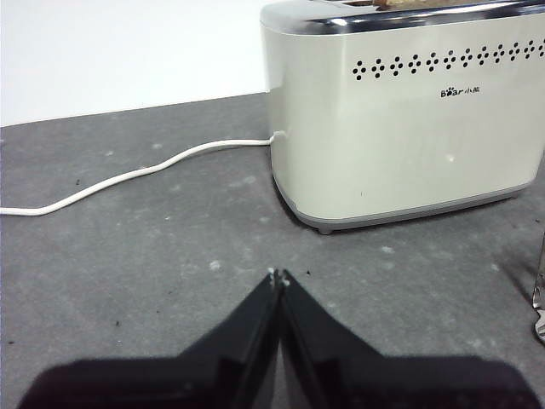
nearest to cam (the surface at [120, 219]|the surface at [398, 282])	The surface at [398, 282].
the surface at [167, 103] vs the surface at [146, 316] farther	The surface at [167, 103].
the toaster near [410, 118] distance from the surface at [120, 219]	289 mm.
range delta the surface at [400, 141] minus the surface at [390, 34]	42 mm.
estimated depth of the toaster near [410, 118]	287 mm.
